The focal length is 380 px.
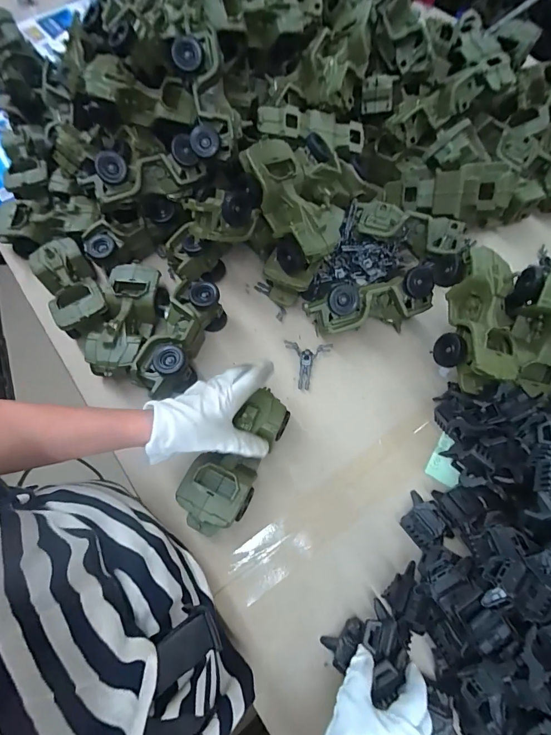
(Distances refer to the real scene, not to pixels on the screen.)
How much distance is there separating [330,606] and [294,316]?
1.336 ft

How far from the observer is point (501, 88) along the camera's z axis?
0.674 m

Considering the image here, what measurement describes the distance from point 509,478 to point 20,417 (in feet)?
1.753

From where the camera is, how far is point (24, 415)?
353 mm

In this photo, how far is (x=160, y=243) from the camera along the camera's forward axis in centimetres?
66.8

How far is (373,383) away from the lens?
581mm

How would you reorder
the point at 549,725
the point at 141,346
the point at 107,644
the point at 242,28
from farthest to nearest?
the point at 242,28 → the point at 141,346 → the point at 549,725 → the point at 107,644

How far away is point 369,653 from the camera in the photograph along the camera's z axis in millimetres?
412

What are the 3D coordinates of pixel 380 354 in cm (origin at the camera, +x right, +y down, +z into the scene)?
(16.2, -1.9, 59.4)

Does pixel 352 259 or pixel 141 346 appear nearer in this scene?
pixel 141 346

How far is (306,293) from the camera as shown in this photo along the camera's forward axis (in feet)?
2.001

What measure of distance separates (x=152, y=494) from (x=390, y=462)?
330 mm

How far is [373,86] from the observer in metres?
0.641

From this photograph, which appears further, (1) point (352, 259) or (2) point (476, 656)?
(1) point (352, 259)

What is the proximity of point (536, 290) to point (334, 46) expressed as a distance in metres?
0.517

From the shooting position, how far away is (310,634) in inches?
17.77

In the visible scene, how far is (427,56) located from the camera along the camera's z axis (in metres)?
0.611

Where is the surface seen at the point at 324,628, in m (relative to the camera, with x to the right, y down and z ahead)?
(0.057, 0.308, 0.453)

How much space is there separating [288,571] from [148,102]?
726 millimetres

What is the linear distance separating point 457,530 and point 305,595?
208 mm

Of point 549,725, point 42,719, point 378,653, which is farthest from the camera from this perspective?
point 378,653

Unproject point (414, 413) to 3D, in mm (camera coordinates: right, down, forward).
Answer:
(202, 67, 557)

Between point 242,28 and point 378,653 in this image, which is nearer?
point 378,653
